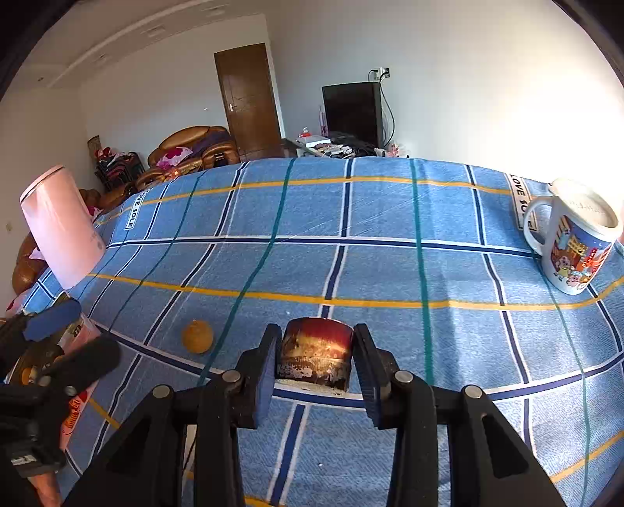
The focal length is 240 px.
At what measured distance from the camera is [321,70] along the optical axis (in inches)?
69.54

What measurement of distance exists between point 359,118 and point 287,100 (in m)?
2.477

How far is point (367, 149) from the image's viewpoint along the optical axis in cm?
138.1

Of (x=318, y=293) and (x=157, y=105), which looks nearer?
(x=318, y=293)

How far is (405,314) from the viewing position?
0.554 ft

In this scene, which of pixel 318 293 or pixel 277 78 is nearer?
pixel 318 293

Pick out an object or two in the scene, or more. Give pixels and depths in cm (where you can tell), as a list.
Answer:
- mug (573, 242)
- kettle (59, 226)
- small round fruit (197, 336): 15.9 cm

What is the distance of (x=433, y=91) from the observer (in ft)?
2.818

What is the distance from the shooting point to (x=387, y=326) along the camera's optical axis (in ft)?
0.540

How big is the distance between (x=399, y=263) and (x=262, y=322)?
0.430 ft

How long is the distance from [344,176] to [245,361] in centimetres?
23.7

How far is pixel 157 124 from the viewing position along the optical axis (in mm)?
2758

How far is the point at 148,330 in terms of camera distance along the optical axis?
0.184 m

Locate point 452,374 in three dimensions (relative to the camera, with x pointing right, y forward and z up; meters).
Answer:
(0.088, 0.125, -0.068)

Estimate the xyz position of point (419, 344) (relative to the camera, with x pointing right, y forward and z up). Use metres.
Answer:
(0.072, 0.148, -0.052)

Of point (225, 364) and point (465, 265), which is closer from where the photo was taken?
point (225, 364)

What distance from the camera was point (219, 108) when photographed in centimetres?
310.2

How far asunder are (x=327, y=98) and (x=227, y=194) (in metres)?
1.823
